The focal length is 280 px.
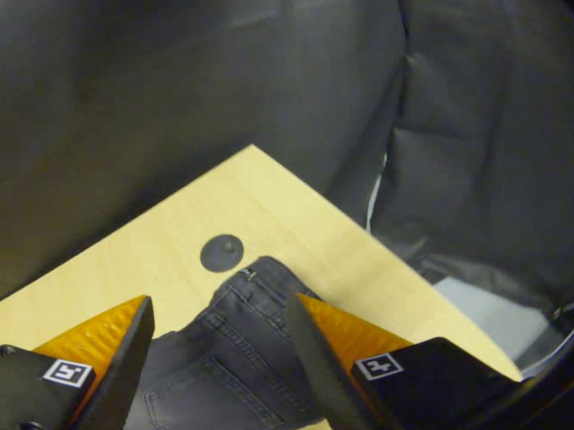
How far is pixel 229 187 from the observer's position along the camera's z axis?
39.5 cm

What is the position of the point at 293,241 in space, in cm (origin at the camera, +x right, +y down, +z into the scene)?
(0.8, 3.5, 32.2)

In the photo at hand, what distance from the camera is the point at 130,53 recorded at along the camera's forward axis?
0.23 m

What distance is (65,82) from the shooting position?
196mm

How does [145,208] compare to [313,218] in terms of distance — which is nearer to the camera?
[313,218]

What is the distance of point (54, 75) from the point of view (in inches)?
7.11

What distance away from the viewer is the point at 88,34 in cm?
17.7

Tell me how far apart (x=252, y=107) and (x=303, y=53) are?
0.13 m

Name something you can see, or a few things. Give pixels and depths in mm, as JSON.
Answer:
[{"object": "grommet", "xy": [221, 252], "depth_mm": 327}, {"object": "jeans", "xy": [222, 379], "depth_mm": 224}, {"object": "table", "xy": [144, 258], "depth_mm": 338}]

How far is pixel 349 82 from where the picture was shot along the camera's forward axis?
43.7cm

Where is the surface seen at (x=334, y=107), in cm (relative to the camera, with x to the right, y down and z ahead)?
(9.4, -21.3, 46.3)

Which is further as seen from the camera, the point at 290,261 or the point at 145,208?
the point at 145,208

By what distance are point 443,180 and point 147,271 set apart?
754 millimetres

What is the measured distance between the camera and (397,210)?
862mm

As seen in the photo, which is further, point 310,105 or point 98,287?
point 310,105

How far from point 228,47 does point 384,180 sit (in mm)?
649

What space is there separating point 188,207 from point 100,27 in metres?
0.30

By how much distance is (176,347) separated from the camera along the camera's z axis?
251mm
